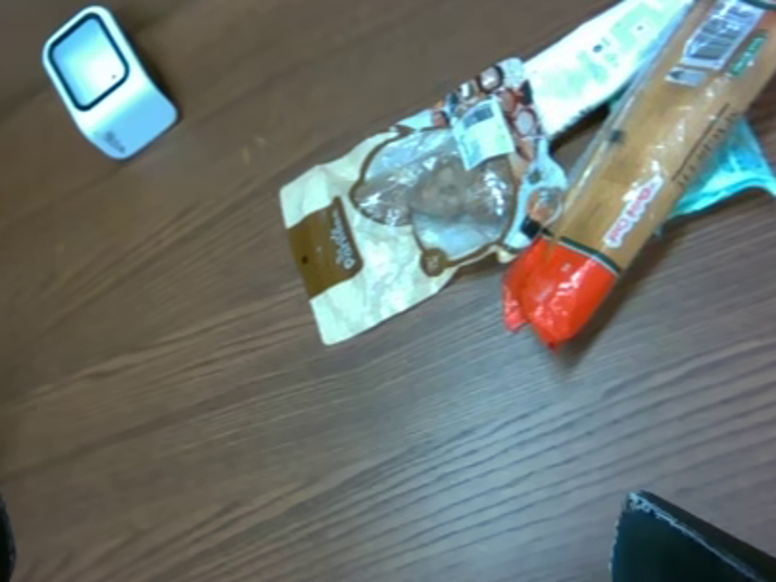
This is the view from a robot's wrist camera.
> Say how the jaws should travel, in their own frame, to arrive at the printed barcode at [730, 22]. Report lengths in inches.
10.1in to the right / 2.7in up / 13.6in forward
